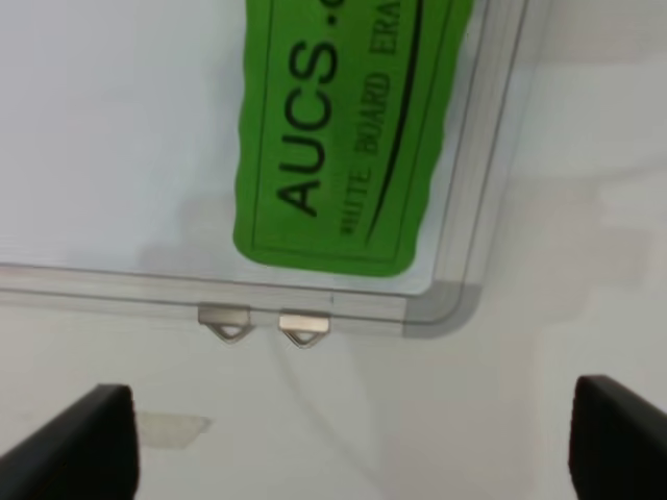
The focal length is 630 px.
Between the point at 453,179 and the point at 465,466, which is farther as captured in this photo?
the point at 465,466

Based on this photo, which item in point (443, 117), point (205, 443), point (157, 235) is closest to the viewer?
point (443, 117)

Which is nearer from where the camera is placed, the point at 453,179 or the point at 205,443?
the point at 453,179

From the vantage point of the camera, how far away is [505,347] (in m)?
0.245

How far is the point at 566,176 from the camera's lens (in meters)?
0.209

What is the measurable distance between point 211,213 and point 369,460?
5.28 inches

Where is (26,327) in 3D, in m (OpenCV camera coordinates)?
(-0.118, 0.029, 0.244)

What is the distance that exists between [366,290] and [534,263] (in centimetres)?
6.0

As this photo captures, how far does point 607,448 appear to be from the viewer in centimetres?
9.7

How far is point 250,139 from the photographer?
0.178 meters

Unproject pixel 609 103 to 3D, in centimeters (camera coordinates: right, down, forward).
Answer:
(8.4, -4.5, 19.6)

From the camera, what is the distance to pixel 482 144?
0.653 feet

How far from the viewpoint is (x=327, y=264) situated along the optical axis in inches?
7.65

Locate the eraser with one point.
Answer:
(334, 135)

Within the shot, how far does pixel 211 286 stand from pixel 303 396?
6.4 centimetres

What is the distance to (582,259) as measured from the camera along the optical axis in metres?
0.225

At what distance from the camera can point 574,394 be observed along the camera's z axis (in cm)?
10.8
